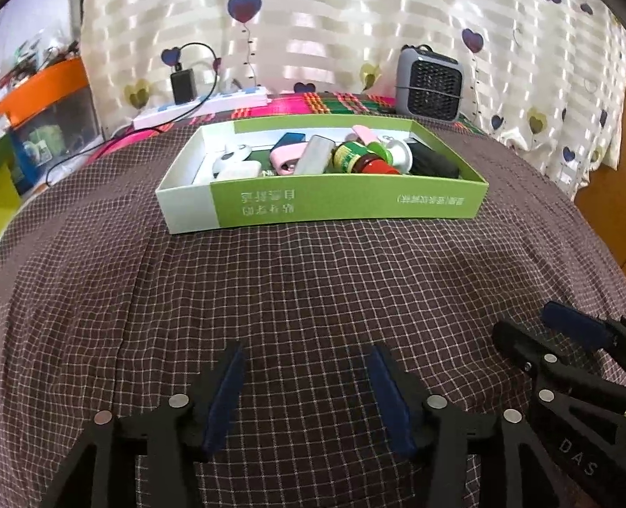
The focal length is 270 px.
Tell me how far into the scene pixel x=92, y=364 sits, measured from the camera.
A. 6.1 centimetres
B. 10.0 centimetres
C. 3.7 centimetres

B

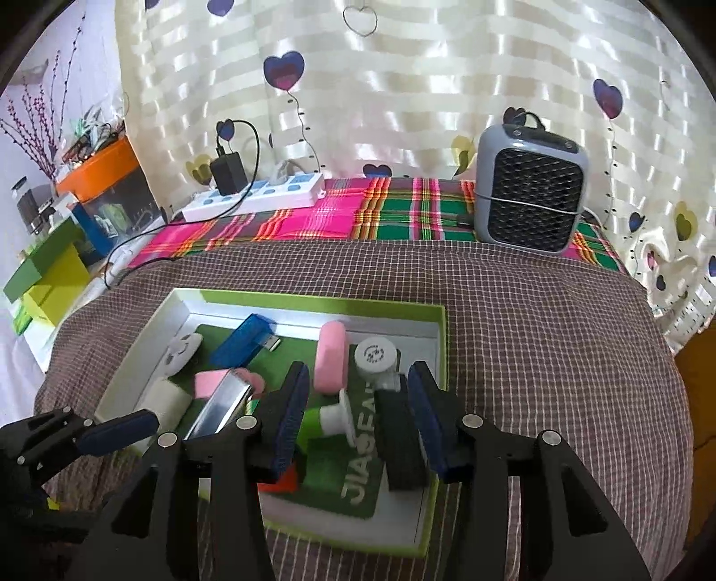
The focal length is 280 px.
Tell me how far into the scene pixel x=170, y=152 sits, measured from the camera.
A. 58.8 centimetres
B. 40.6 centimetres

B

